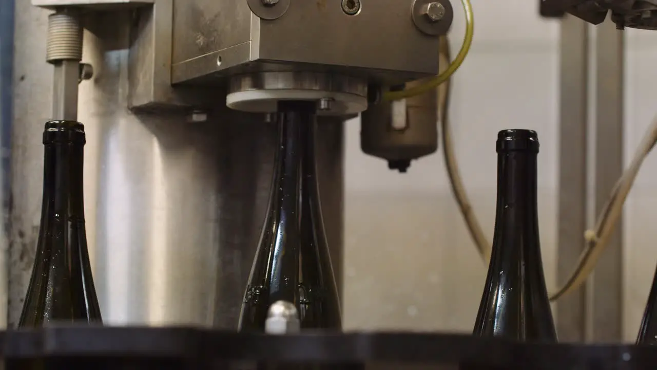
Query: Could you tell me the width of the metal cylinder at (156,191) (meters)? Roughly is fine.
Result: 0.23 m
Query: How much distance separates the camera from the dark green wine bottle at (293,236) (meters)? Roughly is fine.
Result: 0.92 m
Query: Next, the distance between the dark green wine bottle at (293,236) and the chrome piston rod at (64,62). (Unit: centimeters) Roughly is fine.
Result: 21 cm
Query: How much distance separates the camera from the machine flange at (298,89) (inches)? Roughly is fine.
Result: 34 in
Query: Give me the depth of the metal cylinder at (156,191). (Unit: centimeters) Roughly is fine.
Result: 96 cm
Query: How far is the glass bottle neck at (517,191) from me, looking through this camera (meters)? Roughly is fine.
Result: 0.84 m
